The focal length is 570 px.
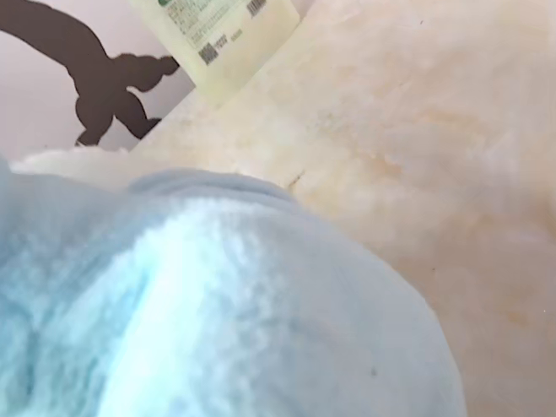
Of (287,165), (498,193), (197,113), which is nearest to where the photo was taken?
(498,193)

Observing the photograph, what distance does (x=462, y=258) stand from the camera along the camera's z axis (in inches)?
11.75

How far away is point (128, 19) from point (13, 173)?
0.659m

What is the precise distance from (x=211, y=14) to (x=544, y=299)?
16.57 inches

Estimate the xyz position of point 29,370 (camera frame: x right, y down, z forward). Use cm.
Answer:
(-2.8, 1.7, 6.7)

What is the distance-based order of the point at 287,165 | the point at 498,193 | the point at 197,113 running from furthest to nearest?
the point at 197,113 → the point at 287,165 → the point at 498,193

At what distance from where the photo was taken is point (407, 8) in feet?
1.645

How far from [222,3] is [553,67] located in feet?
1.098

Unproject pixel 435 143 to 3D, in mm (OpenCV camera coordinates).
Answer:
(104, -41, 366)

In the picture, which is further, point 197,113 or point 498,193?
point 197,113

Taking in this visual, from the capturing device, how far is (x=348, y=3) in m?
0.574

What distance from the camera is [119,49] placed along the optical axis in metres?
0.690

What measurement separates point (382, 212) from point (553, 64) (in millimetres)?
139

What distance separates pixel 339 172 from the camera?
1.337ft

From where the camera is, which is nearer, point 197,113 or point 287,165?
point 287,165

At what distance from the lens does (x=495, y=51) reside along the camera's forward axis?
15.35 inches

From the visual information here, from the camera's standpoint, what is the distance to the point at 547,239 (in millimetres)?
275

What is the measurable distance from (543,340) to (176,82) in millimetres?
581

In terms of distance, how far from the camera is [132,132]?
728mm

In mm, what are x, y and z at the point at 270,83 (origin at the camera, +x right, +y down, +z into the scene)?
(-7, -118, 563)

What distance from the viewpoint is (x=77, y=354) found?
66 mm

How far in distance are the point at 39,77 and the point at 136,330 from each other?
2.198 feet
